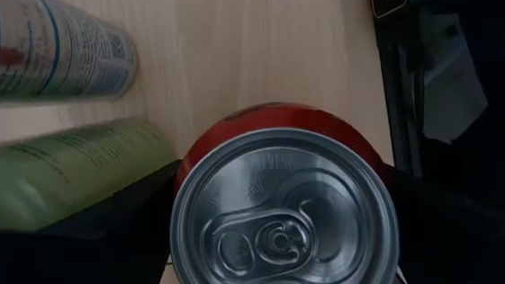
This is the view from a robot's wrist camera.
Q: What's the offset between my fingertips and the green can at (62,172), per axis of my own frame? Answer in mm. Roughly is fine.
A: Left 75mm; up 7mm; back 10mm.
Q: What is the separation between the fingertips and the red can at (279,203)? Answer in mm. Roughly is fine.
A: 33mm.
